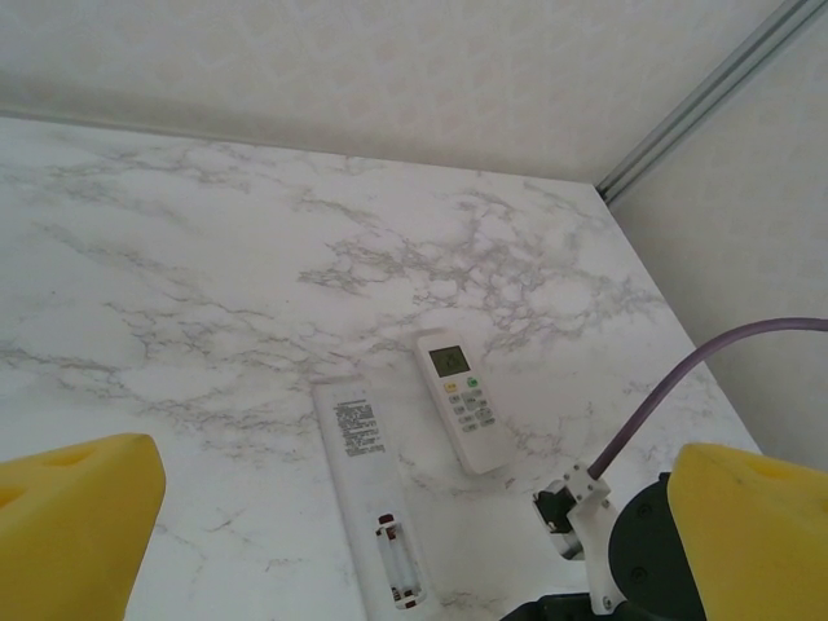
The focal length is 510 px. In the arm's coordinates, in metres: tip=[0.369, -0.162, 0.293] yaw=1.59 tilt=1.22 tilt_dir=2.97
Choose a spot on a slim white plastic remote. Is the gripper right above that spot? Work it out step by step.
Slim white plastic remote: pixel (395, 585)
Where the gripper would land: (199, 617)
Gap right in the image ≈ 0.117 m
Gap up in the image ≈ 0.025 m
Image right, in the arm's axes = (cos(yaw), sin(yaw)) = (cos(1.59), sin(1.59)) = (-0.019, 1.000)
Image up, in the arm's axes = (-sin(yaw), cos(yaw)) = (-1.000, -0.019)
Move = gap right × image right + gap up × image up = 0.117 × (-0.019, 1.000) + 0.025 × (-1.000, -0.019) = (-0.027, 0.117) m
Target = tip + move = (0.369, -0.162) + (-0.027, 0.117) = (0.342, -0.045) m
Length of the move = √((-0.027)² + 0.117²) = 0.120 m
Lined up (within 0.02 m)? 0.120 ≥ 0.02, so no
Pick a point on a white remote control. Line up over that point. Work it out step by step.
White remote control: pixel (481, 439)
Where the gripper would land: (199, 617)
Gap right in the image ≈ 0.196 m
Gap up in the image ≈ 0.145 m
Image right, in the arm's axes = (cos(yaw), sin(yaw)) = (cos(1.59), sin(1.59)) = (-0.019, 1.000)
Image up, in the arm's axes = (-sin(yaw), cos(yaw)) = (-1.000, -0.019)
Move = gap right × image right + gap up × image up = 0.196 × (-0.019, 1.000) + 0.145 × (-1.000, -0.019) = (-0.149, 0.193) m
Target = tip + move = (0.369, -0.162) + (-0.149, 0.193) = (0.220, 0.031) m
Length of the move = √((-0.149)² + 0.193²) = 0.244 m
Lined up to begin with (within 0.02 m)? 0.244 ≥ 0.02, so no
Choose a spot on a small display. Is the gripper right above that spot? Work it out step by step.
Small display: pixel (449, 361)
Where the gripper would land: (199, 617)
Gap right in the image ≈ 0.164 m
Gap up in the image ≈ 0.214 m
Image right, in the arm's axes = (cos(yaw), sin(yaw)) = (cos(1.59), sin(1.59)) = (-0.019, 1.000)
Image up, in the arm's axes = (-sin(yaw), cos(yaw)) = (-1.000, -0.019)
Move = gap right × image right + gap up × image up = 0.164 × (-0.019, 1.000) + 0.214 × (-1.000, -0.019) = (-0.217, 0.160) m
Target = tip + move = (0.369, -0.162) + (-0.217, 0.160) = (0.152, -0.002) m
Length of the move = √((-0.217)² + 0.160²) = 0.270 m
Lined up (within 0.02 m)? 0.270 ≥ 0.02, so no
